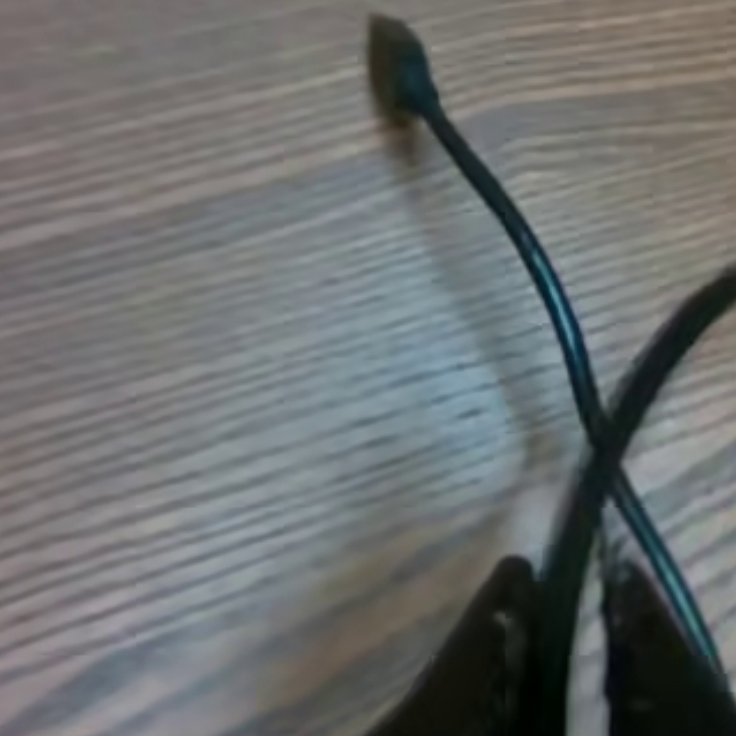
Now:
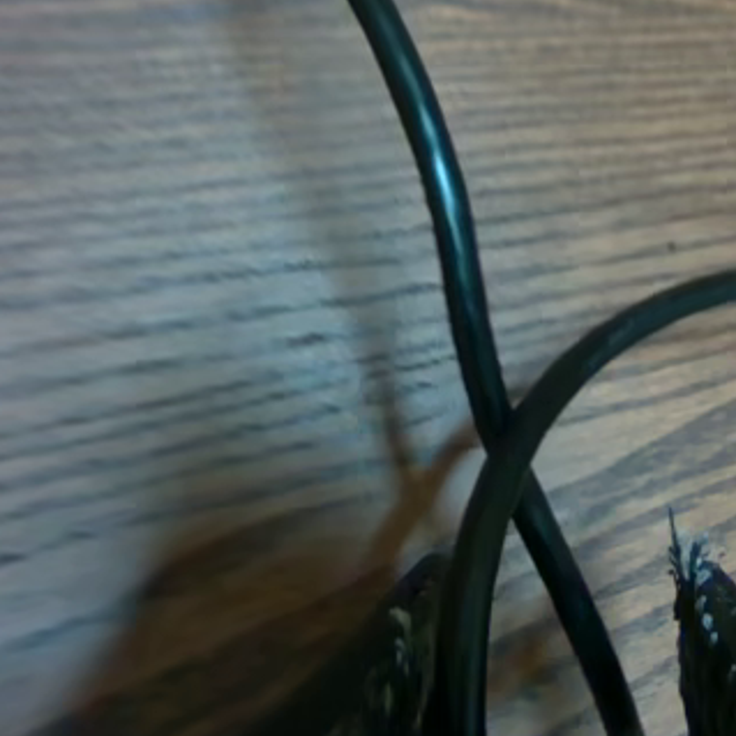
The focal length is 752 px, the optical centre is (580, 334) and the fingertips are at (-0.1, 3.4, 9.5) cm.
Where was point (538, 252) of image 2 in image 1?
[614, 334]
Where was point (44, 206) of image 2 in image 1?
[309, 350]
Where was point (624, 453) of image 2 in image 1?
[688, 466]
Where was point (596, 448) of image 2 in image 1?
[668, 465]
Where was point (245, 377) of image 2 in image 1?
[434, 442]
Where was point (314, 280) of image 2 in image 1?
[469, 374]
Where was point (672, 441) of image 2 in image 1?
[723, 455]
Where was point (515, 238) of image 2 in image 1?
[596, 327]
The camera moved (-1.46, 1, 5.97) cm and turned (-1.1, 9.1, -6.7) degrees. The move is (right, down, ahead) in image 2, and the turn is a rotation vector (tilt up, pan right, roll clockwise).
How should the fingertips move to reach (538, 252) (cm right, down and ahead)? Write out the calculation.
In image 1: (614, 334)
Lens distortion: small
With the camera's turn undone = (614, 334) rotated by (1.1, -9.1, 6.7) degrees = (495, 316)
Disparity in y = 316 - 252 = 64 px
Pixels from centre = 316 - 334 = -18 px
Depth = (focal length × move down - pixels from centre × move ahead) / disparity = (752 × 1 - (-18) × 5.97) / 64 = (752 - (-107.46)) / 64 = 859.46 / 64 = 13.4 cm
Right of the camera = (x - centre x) × depth / focal length = (538 - 580) × 13.4 / 752 = -0.7 cm
Down from the camera = (y - centre y) × depth / focal length = (252 - 334) × 13.4 / 752 = -1.5 cm
From the fingertips = (right, down, depth) - fingertips = (-0.7, -1.5, 13.4) - (-0.1, 3.4, 9.5) = (-0.6, -4.9, 3.9) cm
Would closing now pinch that exact spot? no
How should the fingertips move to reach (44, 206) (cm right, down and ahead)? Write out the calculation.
In image 1: (309, 350)
Lens distortion: small
With the camera's turn undone = (309, 350) rotated by (1.1, -9.1, 6.7) degrees = (166, 295)
Disparity in x = 166 - 44 = 122 px
Pixels from centre = 166 - 580 = -414 px
Depth = (focal length × move right - pixels from centre × move ahead) / disparity = (752 × (-1.46) - (-414) × 5.97) / 122 = (-1097.92 - (-2471.58)) / 122 = 1373.66 / 122 = 11.3 cm
Right of the camera = (x - centre x) × depth / focal length = (44 - 580) × 11.3 / 752 = -8.1 cm
Down from the camera = (y - centre y) × depth / focal length = (206 - 334) × 11.3 / 752 = -1.9 cm
From the fingertips = (right, down, depth) - fingertips = (-8.1, -1.9, 11.3) - (-0.1, 3.4, 9.5) = (-8.0, -5.3, 1.8) cm
Would closing now pinch that exact spot? no
